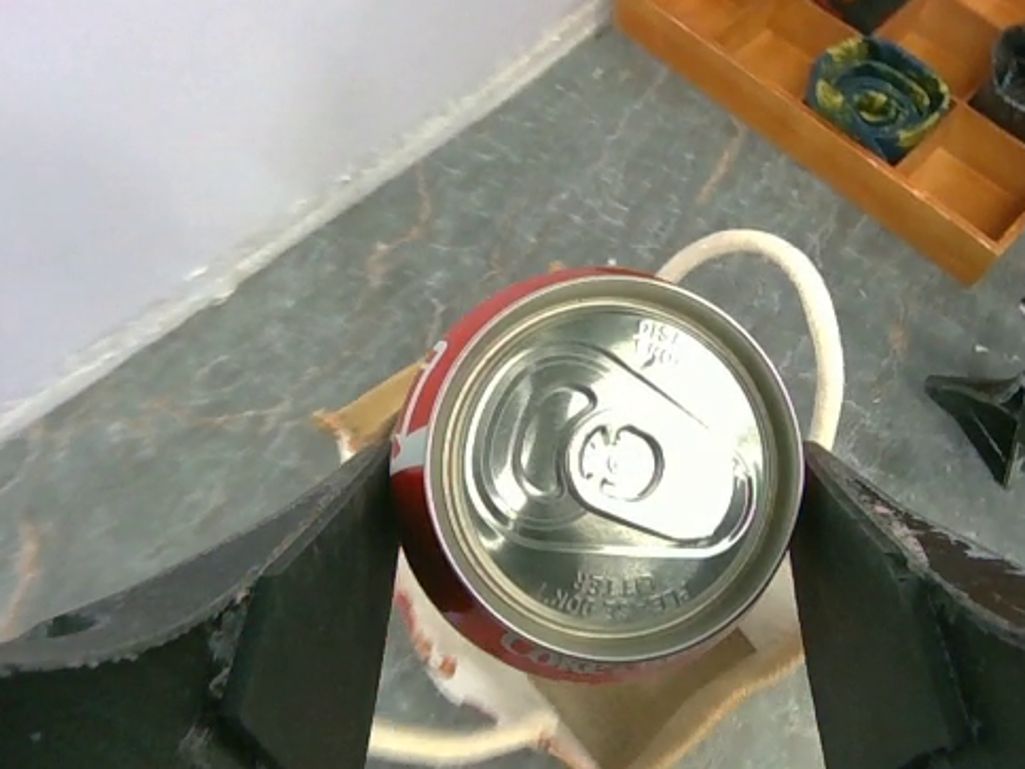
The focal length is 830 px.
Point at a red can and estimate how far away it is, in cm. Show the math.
Location: (598, 443)
Edge pixels: (597, 270), (597, 681)
Size in the image = 681 - 270 = 411 px
Real size ≈ 5.8 cm
Depth = focal length * real size / size in the image = 830 * 5.8 / 411 = 11.7 cm
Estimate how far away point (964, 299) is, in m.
0.571
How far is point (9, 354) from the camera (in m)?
0.479
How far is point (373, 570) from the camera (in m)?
0.116
